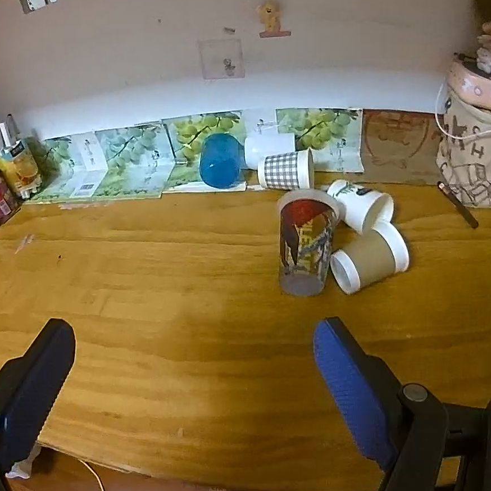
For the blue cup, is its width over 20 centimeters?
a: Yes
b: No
b

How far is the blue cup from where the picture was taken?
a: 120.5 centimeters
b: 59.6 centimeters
b

